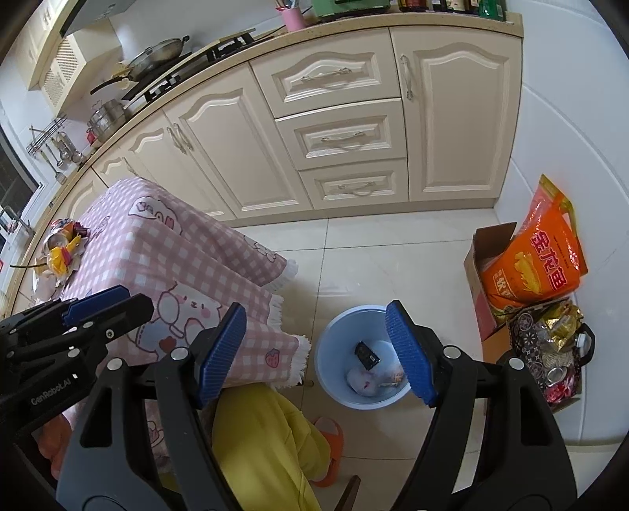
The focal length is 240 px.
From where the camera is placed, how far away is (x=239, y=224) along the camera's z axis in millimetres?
1213

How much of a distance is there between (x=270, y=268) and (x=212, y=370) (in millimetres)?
392

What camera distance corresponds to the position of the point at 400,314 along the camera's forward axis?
0.330 ft

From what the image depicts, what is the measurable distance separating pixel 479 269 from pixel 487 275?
8.0 cm

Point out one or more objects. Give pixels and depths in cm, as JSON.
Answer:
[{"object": "blue bin", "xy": [356, 362], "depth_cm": 67.7}]

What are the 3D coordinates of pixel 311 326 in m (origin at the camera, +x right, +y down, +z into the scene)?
(-0.015, 0.301, 0.836)

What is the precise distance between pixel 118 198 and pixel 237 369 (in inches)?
12.93

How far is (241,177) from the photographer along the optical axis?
0.94 m

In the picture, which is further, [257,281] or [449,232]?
[449,232]

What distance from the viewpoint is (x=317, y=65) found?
0.54m

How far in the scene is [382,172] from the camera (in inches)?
32.62

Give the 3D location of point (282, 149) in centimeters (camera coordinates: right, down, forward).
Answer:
(-12.0, -32.7, 80.4)

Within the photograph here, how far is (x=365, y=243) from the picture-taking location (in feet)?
3.19

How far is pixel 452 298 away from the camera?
73.5 cm

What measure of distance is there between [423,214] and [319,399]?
82.8cm

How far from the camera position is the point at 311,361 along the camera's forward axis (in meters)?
0.76

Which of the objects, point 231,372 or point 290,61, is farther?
point 290,61

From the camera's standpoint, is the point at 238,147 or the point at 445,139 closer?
the point at 445,139
